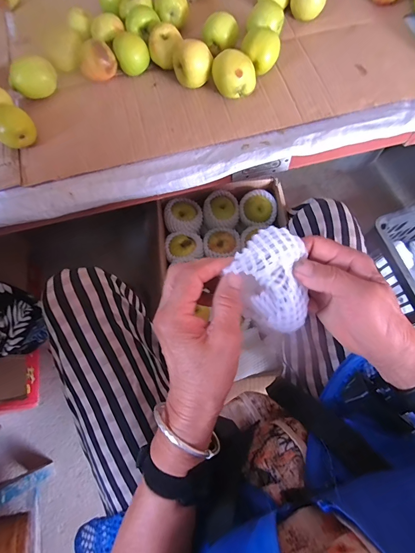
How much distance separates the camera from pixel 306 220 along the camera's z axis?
1.431ft

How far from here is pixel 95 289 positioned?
377 mm

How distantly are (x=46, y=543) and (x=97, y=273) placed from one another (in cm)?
68.3

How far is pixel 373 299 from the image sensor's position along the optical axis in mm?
248

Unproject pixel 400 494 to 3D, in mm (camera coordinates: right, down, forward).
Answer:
(129, 145, 209)

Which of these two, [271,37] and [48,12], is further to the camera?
[48,12]

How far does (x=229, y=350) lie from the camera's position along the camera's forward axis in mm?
244

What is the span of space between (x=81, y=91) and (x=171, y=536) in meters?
0.649

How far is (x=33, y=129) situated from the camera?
50.5 cm

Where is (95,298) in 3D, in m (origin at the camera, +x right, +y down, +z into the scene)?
(-0.133, 0.026, 0.373)

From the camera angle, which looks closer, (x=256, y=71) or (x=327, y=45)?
(x=256, y=71)

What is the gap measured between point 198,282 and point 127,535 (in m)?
0.220

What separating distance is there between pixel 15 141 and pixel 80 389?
398 millimetres

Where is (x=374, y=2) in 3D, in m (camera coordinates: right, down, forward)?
(0.329, -0.538, 0.618)

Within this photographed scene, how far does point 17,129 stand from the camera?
485mm

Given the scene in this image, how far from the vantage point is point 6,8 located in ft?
2.183

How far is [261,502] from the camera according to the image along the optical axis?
0.282 metres

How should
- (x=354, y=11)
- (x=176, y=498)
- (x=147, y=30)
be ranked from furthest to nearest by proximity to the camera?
1. (x=354, y=11)
2. (x=147, y=30)
3. (x=176, y=498)

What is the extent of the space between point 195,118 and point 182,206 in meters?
0.201

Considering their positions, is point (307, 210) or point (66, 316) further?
point (307, 210)

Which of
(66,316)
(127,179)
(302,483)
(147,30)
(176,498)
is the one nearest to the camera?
(176,498)

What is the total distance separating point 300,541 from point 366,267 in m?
0.202

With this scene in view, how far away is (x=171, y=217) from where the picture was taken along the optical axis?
67.8cm
